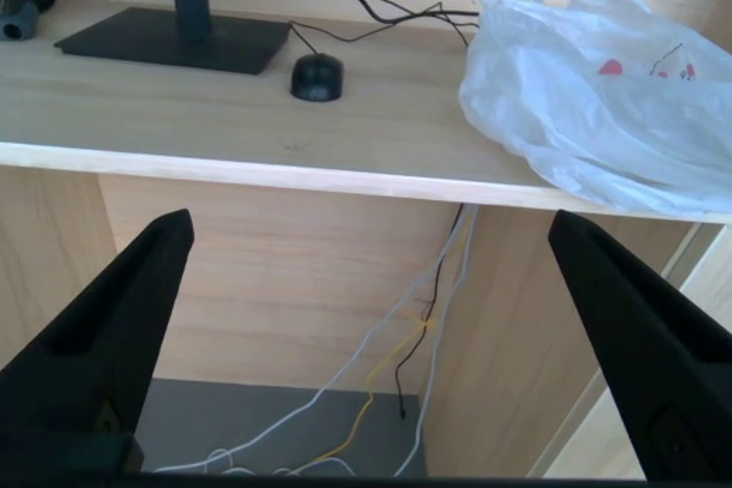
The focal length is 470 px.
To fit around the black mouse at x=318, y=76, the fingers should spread 1.9 in.
